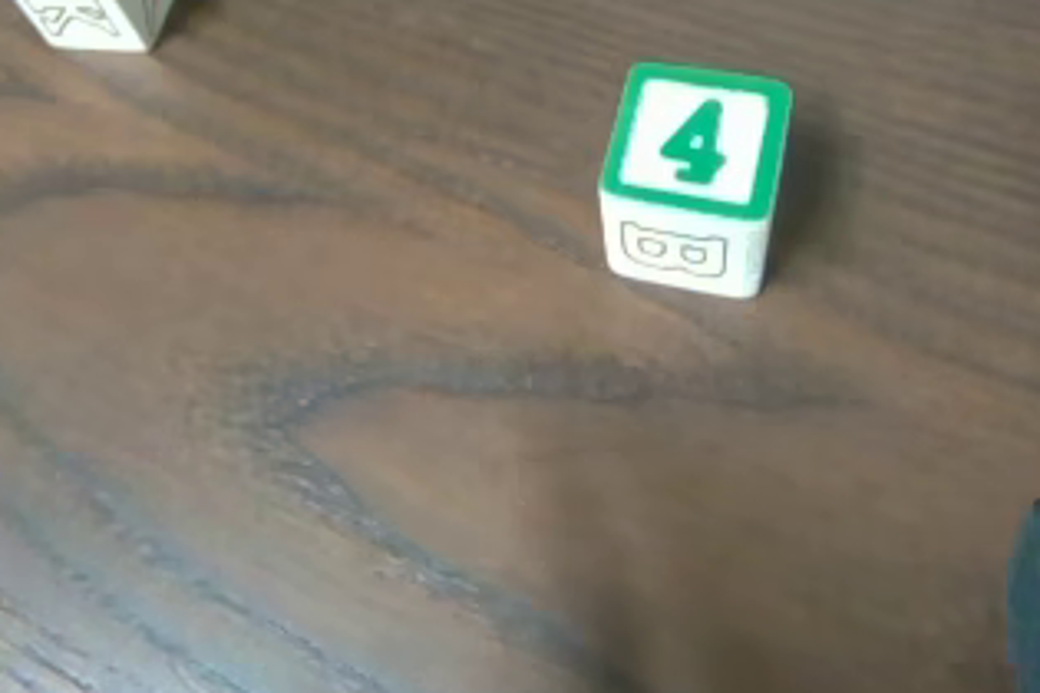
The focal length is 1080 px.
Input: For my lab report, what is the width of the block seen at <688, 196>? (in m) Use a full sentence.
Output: Width-wise, the block seen at <688, 196> comes in at 0.029 m.
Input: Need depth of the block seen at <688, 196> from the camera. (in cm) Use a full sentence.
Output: Along the camera's viewing axis, the block seen at <688, 196> is 18.3 cm out.
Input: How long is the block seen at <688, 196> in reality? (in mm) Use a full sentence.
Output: At full length, the block seen at <688, 196> measures close to 41 mm.
